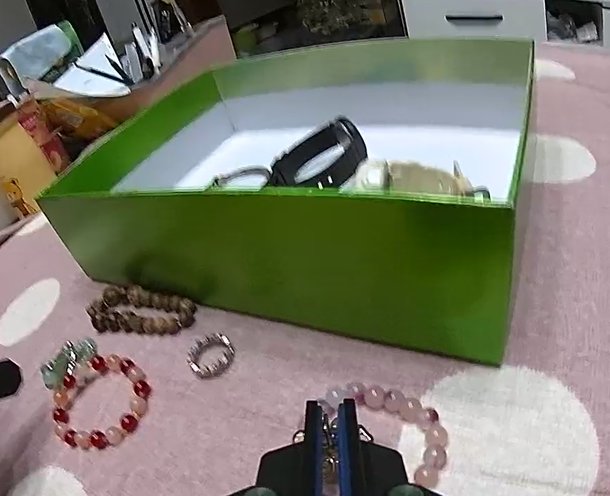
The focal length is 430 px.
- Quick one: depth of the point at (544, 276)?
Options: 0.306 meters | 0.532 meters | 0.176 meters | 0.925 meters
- 0.176 meters
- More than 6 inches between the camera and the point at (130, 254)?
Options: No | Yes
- Yes
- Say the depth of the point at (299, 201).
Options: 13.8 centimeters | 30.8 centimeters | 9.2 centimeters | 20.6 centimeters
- 13.8 centimeters
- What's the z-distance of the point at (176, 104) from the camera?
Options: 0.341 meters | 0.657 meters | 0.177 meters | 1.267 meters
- 0.341 meters
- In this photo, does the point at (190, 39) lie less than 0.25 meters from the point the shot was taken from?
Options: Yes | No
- No
